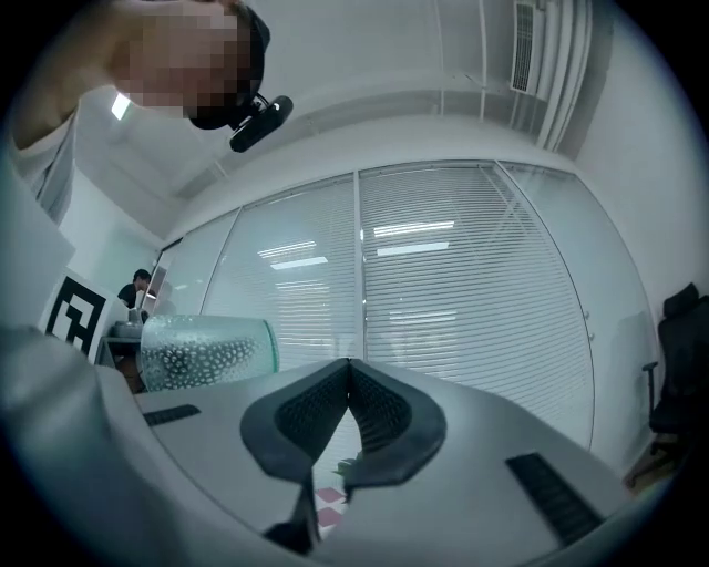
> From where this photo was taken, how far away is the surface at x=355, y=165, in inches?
The depth is 45 in.
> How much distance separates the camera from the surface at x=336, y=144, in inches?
The depth is 56 in.
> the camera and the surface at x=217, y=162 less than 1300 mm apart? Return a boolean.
false
